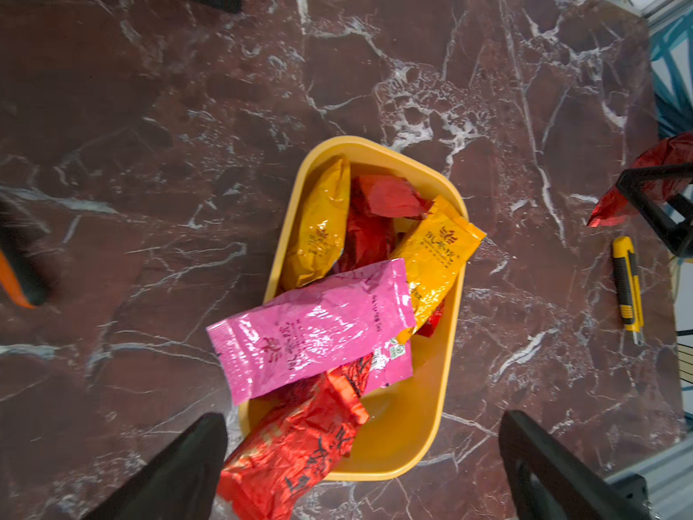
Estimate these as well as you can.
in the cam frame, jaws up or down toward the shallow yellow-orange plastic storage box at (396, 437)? down
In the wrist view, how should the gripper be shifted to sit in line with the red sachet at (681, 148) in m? 0.261 m right, then 0.056 m up
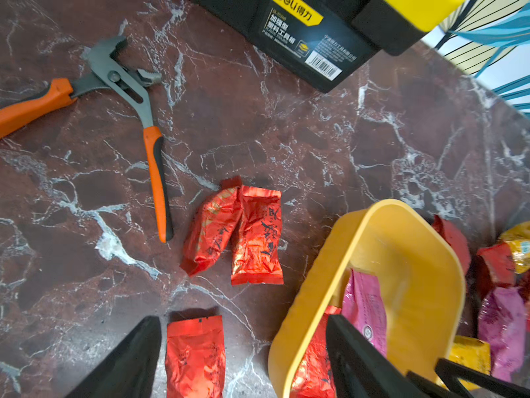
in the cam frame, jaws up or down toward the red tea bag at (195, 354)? down
